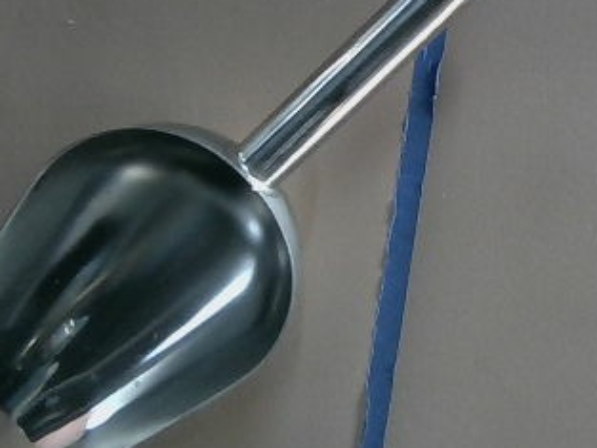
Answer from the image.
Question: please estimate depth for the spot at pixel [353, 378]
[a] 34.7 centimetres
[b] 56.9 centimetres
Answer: [a] 34.7 centimetres

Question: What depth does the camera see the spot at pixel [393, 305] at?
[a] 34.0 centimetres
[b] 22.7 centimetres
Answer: [a] 34.0 centimetres

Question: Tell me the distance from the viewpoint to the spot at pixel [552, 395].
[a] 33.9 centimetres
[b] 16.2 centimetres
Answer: [a] 33.9 centimetres

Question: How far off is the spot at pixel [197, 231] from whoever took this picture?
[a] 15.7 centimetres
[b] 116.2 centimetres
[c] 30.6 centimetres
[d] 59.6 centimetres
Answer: [c] 30.6 centimetres

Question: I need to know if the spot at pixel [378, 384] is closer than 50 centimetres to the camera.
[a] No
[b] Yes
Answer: [b] Yes

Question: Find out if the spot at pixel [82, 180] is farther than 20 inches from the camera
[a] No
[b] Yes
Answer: [a] No

